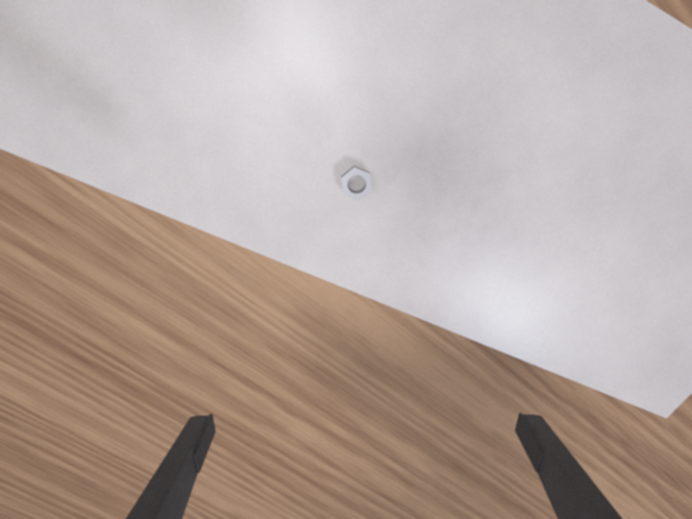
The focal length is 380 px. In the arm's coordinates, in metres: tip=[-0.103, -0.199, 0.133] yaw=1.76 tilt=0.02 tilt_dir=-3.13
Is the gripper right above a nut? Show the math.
Nut: pixel (361, 191)
Spot straight below the gripper: (354, 265)
Gap right in the image ≈ 0.004 m
Gap up in the image ≈ 0.047 m
Image right, in the arm's axes = (cos(yaw), sin(yaw)) = (cos(1.76), sin(1.76)) = (-0.188, 0.982)
Image up, in the arm's axes = (-sin(yaw), cos(yaw)) = (-0.982, -0.188)
Move = gap right × image right + gap up × image up = 0.004 × (-0.188, 0.982) + 0.047 × (-0.982, -0.188) = (-0.047, -0.005) m
New position = tip + move = (-0.103, -0.199) + (-0.047, -0.005) = (-0.150, -0.204) m
Length of the move = √((-0.047)² + (-0.005)²) = 0.047 m
Lined up (within 0.02 m)? 0.047 ≥ 0.02, so no
